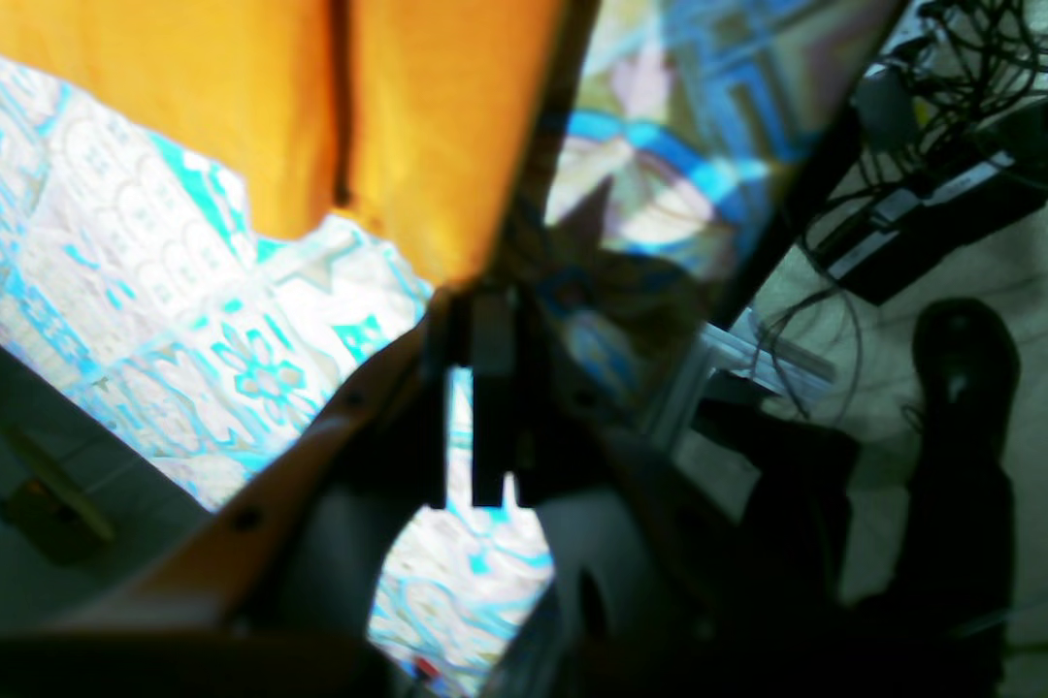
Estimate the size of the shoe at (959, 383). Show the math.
True span ≈ 18.3 cm
Endpoints: (949, 433), (978, 302)
Span in pixels = √((978 - 949)² + (433 - 302)²) = 134 px
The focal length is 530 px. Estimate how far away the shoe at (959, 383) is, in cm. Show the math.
Depth = focal length × true span / span in pixels = 530 × 18.3 / 134 = 72.4 cm
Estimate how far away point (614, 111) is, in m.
0.10
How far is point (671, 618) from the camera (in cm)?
5.5
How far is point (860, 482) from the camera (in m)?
0.91
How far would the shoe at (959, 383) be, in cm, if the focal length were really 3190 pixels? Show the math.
Depth = focal length × true span / span in pixels = 3190 × 18.3 / 134 = 435.6 cm
